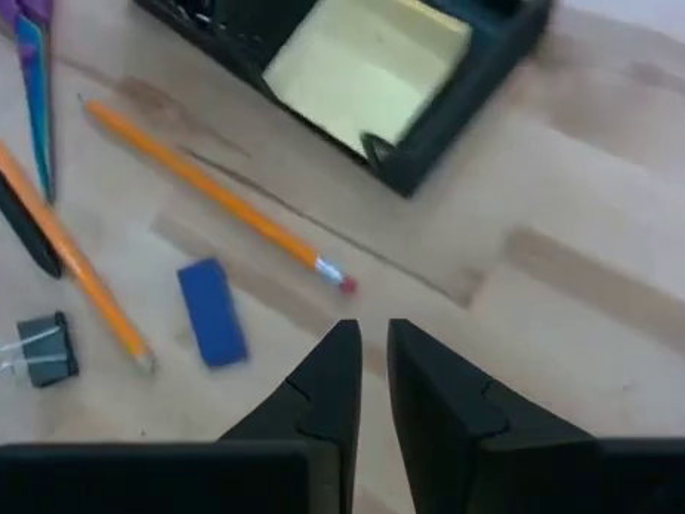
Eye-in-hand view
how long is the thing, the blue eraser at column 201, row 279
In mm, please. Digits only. 49
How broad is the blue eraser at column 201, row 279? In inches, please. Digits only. 0.9
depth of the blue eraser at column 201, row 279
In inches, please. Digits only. 8.8
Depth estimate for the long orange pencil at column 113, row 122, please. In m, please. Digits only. 0.256
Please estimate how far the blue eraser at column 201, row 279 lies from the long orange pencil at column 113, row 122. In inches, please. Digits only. 4.1
